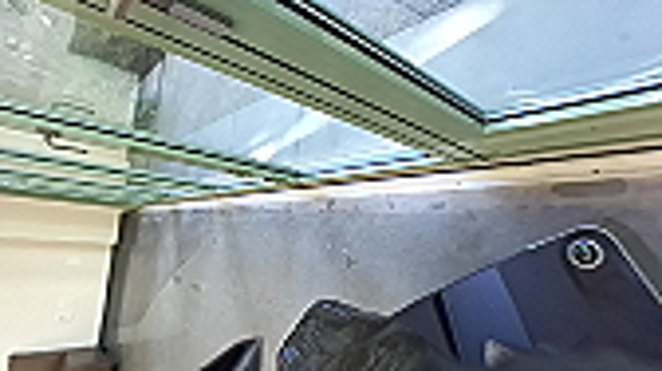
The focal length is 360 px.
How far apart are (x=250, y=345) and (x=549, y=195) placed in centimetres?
108.0

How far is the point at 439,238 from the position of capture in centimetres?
122.8

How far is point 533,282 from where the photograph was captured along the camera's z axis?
77.7 centimetres

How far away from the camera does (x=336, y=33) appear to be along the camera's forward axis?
55.8 centimetres

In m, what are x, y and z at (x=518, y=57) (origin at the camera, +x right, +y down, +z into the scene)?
(0.596, -0.407, 1.129)

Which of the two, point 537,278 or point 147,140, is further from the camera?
point 147,140

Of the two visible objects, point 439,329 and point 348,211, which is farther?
point 348,211

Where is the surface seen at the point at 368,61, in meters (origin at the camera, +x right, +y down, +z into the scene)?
(0.064, -0.210, 0.603)

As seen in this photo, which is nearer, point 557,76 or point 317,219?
point 557,76

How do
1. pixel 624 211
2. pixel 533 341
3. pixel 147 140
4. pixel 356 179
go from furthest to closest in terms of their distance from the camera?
pixel 356 179 > pixel 147 140 > pixel 624 211 > pixel 533 341

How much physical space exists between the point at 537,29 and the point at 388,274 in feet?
3.161

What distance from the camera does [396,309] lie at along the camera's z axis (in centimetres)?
129.0

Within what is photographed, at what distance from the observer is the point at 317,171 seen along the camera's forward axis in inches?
68.71

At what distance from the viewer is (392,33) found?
1572 millimetres

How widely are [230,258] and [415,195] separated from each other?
1487 mm

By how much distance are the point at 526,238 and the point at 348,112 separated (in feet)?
2.137

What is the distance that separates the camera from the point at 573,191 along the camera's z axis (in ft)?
3.122

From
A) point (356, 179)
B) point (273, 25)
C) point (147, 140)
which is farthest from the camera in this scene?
point (356, 179)

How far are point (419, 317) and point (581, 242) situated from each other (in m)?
0.448

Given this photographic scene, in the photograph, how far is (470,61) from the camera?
1253mm

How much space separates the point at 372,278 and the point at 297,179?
672mm

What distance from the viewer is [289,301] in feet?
5.916

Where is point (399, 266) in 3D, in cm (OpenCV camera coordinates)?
(26.1, 30.4, 133.5)
